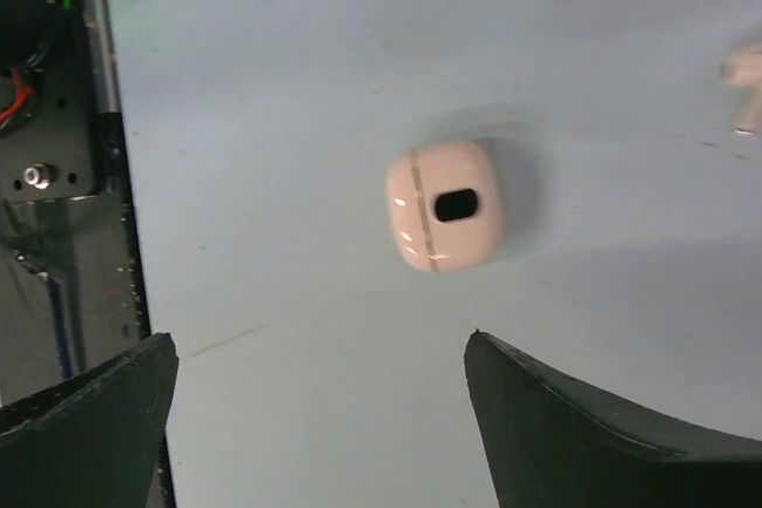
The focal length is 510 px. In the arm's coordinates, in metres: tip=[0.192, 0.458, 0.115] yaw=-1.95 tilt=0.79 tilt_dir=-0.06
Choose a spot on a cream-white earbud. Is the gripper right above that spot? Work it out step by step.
Cream-white earbud: at (755, 67)
Going straight down, the gripper lands at: (383, 292)
Error right in the picture ≈ 0.134 m
Error up in the picture ≈ 0.090 m
Picture right, in the arm's axes = (cos(yaw), sin(yaw)) = (cos(-1.95), sin(-1.95)) = (-0.370, -0.929)
Picture up, in the arm's axes = (-sin(yaw), cos(yaw)) = (0.929, -0.370)
Move = error right × picture right + error up × picture up = 0.134 × (-0.370, -0.929) + 0.090 × (0.929, -0.370) = (0.034, -0.158) m
New position = tip + move = (0.192, 0.458) + (0.034, -0.158) = (0.226, 0.300) m
Length of the move = √(0.034² + (-0.158)²) = 0.162 m
Lined up (within 0.02 m)? 0.162 ≥ 0.02, so no
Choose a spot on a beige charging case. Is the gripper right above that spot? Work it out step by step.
Beige charging case: at (444, 205)
Going straight down, the gripper lands at: (383, 292)
Error right in the picture ≈ 0.029 m
Error up in the picture ≈ 0.041 m
Picture right, in the arm's axes = (cos(yaw), sin(yaw)) = (cos(-1.95), sin(-1.95)) = (-0.370, -0.929)
Picture up, in the arm's axes = (-sin(yaw), cos(yaw)) = (0.929, -0.370)
Move = error right × picture right + error up × picture up = 0.029 × (-0.370, -0.929) + 0.041 × (0.929, -0.370) = (0.027, -0.042) m
New position = tip + move = (0.192, 0.458) + (0.027, -0.042) = (0.219, 0.416) m
Length of the move = √(0.027² + (-0.042)²) = 0.050 m
Lined up (within 0.02 m)? 0.050 ≥ 0.02, so no
